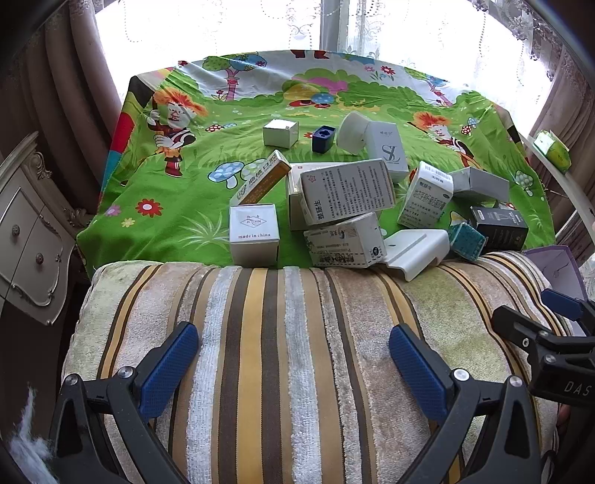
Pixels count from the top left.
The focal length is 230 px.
(1) In terms of depth, which comes first from the camera: pixel (x=341, y=319) or pixel (x=287, y=151)?
Solution: The nearer one is pixel (x=341, y=319).
(2) How far back from the lens is pixel (x=309, y=328)? Measure in centimetres. A rough figure will do.
Solution: I'd say 11 cm.
(3) how much further is pixel (x=251, y=91) than pixel (x=460, y=176) from the cam
Measure in centimetres. A rough figure will do.
Solution: Just about 20 cm.
(4) Tell me how far into the scene pixel (x=222, y=131) sits, measured from the camera. Measure in centimetres. A rough figure will do.
Solution: Maybe 36 cm.
(5) Measure the straight-line distance from pixel (x=341, y=319) to pixel (x=460, y=176). Measure in centimetres. A rough figure will do.
Solution: approx 28 cm
